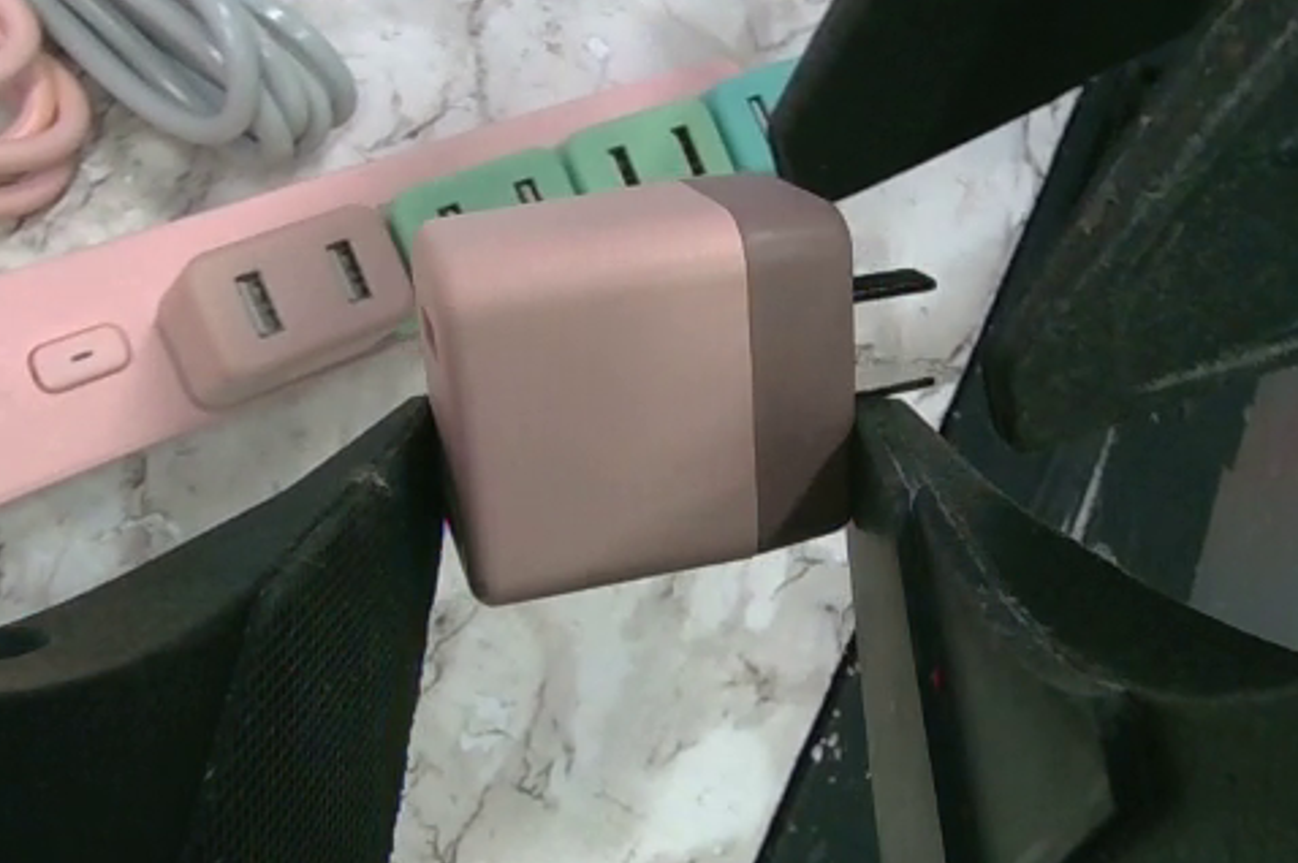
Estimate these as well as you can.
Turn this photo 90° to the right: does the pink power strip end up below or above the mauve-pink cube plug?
Above.
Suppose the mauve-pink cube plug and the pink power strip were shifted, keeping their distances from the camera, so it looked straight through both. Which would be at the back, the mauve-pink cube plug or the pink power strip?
The pink power strip.
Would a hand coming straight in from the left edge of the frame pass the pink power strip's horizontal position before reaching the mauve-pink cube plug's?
Yes.
